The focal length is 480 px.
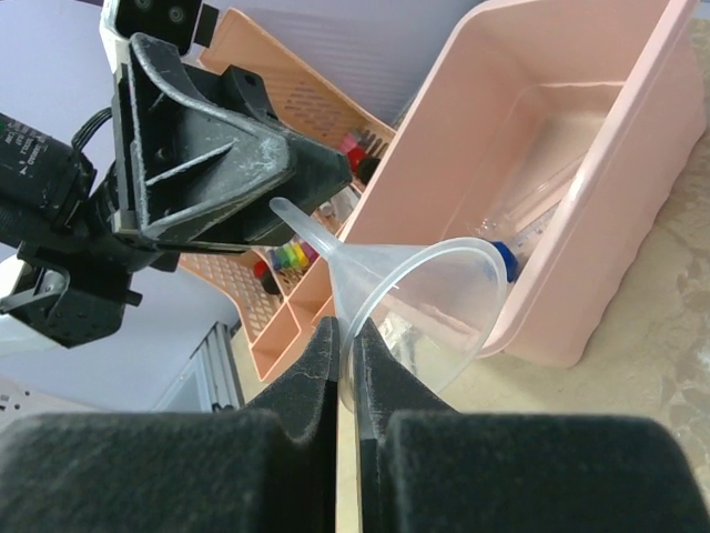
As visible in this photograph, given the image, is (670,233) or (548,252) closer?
(548,252)

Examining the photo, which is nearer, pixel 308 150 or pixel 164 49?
pixel 308 150

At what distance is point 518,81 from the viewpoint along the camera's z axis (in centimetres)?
49.6

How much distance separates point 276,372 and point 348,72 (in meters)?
0.47

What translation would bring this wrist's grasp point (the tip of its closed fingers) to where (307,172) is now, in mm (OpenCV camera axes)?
(-17, -57, 52)

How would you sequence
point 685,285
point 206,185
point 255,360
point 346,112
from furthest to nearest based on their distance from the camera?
point 346,112
point 255,360
point 685,285
point 206,185

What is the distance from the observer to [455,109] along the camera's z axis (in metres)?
0.48

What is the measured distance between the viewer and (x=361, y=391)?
8.8 centimetres

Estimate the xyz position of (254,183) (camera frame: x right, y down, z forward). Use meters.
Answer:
(-0.037, -0.030, 0.177)

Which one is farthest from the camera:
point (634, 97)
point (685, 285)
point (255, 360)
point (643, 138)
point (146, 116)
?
point (255, 360)

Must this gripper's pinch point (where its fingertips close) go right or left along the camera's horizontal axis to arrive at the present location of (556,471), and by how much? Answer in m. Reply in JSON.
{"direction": "right", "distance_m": 0.016}

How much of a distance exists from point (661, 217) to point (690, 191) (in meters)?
0.03

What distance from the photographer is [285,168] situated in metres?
0.17

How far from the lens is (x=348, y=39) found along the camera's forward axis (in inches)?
28.31

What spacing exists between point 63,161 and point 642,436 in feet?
1.00

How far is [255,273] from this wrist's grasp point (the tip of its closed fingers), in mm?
672

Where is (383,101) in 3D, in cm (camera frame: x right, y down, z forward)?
(4.6, -26.9, 79.0)

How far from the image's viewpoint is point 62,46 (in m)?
0.60

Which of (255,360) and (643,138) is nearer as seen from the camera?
(643,138)

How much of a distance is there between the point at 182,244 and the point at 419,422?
0.21 metres

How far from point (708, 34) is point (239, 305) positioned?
605mm

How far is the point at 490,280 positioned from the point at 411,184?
339 mm

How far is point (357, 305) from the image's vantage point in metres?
0.13

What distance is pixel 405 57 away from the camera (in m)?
0.76

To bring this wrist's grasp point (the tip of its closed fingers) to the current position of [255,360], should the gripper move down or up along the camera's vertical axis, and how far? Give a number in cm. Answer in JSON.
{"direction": "down", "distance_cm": 9.8}

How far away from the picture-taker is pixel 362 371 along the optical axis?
9.7 cm

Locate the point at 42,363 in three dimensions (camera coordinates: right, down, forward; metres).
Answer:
(-0.542, 0.168, 0.823)
